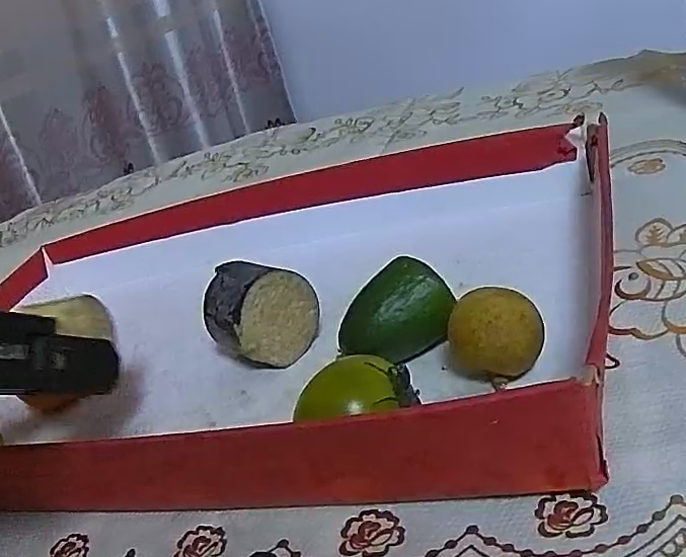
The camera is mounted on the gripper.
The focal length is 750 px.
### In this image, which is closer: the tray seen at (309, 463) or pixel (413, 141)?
The tray seen at (309, 463)

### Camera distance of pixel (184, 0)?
125.2 centimeters

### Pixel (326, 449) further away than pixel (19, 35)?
No

